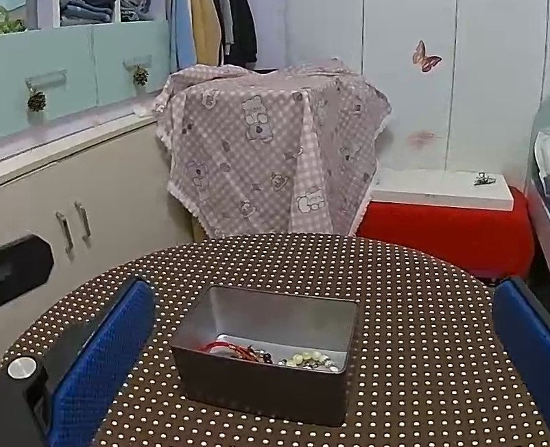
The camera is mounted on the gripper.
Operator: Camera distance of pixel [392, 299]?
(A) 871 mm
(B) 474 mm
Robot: (B) 474 mm
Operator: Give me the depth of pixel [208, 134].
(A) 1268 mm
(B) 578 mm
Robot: (A) 1268 mm
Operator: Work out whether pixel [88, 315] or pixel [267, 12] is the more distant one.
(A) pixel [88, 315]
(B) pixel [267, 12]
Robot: (B) pixel [267, 12]
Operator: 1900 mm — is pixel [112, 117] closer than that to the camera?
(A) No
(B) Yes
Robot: (B) Yes
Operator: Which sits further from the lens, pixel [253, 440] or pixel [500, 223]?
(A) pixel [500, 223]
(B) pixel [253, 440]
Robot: (A) pixel [500, 223]
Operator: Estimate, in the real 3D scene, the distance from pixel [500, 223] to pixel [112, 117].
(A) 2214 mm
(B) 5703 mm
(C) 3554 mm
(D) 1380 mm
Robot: (D) 1380 mm
